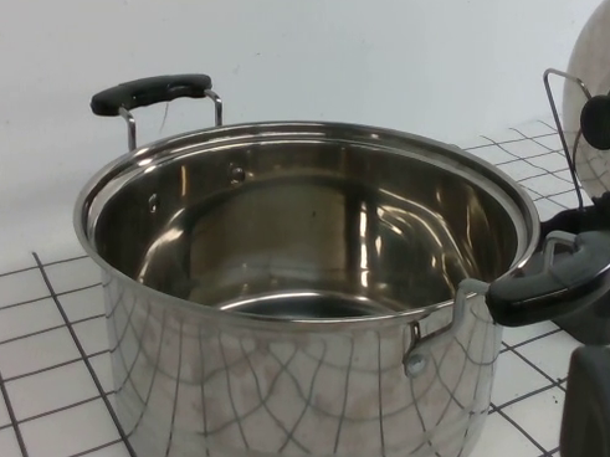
Input: Measure the surface at <441, 98> to the surface at <72, 255>, straight line. Reply in plain English.
Output: My estimate is 15 inches.
Input: Please compute the straight-line distance between the surface at <29, 5> and the surface at <467, 322>. Reply in plain English.
Output: I get 15 inches.
Input: Checking: how far is the surface at <285, 421> from the surface at <122, 221>? Reply in plain English.
Output: Best guess: 6 inches.
Input: The surface at <441, 98> — depth? Reply in plain English.
Output: Somewhere near 30 inches.
Input: Let me know the depth of the surface at <364, 54>. Reply in plain English.
Output: Looks like 27 inches.
Input: What's the depth to the surface at <29, 5>? Reply in plain English.
Output: The surface at <29, 5> sits about 20 inches away.
Input: Depth of the surface at <285, 421> from the viewer? Reply in plain English.
Output: That's 13 inches.
Input: Determine whether the surface at <72, 255> is positioned at a distance of less than 10 inches from the camera. Yes or no?
Output: No.
